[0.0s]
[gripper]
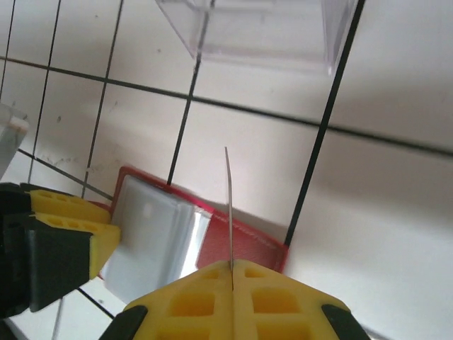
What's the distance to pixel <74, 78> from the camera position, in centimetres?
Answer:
Around 27.8 cm.
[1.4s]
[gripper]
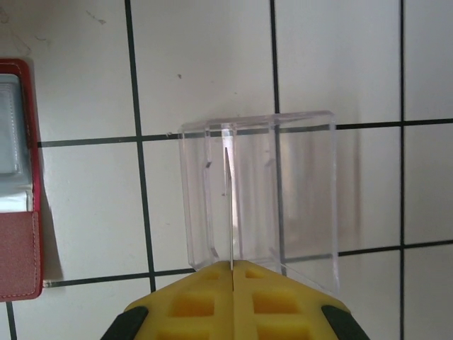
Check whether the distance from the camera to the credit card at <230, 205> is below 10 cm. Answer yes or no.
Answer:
No.
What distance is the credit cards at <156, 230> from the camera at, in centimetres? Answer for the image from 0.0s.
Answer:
Around 21.0 cm.
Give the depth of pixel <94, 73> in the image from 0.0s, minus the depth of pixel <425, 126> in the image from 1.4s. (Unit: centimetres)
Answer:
4.3 cm.
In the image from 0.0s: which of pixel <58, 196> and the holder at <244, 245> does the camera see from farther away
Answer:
Pixel <58, 196>.
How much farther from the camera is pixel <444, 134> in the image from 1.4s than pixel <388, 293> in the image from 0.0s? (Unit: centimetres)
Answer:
7.8 cm.
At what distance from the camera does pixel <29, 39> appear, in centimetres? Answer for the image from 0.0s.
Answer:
Around 32.1 cm.
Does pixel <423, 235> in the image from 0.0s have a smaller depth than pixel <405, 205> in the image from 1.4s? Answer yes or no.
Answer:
Yes.
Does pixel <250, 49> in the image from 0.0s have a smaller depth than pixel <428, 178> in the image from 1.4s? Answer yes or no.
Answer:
Yes.
